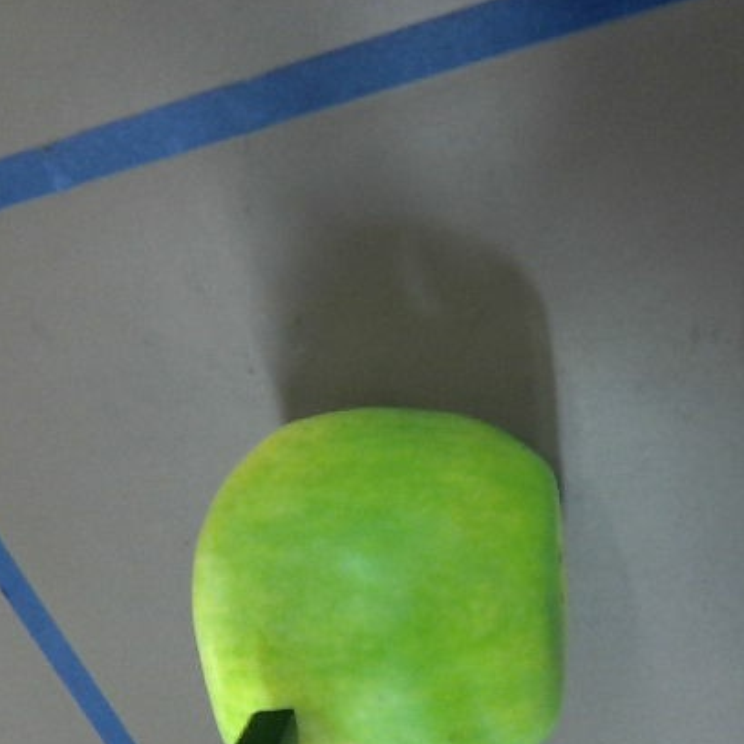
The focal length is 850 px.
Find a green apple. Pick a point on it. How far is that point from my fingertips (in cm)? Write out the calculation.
Where the fingertips would meet: pixel (551, 724), depth ≈ 16.0 cm
Green apple: pixel (377, 576), depth ≈ 16.0 cm
Ahead = object depth − fingertip depth = 16.0 − 16.0 = 0.0 cm
Right of the fingertips ≈ -3.3 cm
Down from the fingertips ≈ -2.8 cm
Distance = √(ahead² + right² + down²) = √(0.0² + (-3.3)² + (-2.8)²) = 4.3 cm
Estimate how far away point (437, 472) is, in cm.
17.1
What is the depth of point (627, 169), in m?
0.17
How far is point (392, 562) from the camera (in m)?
0.16
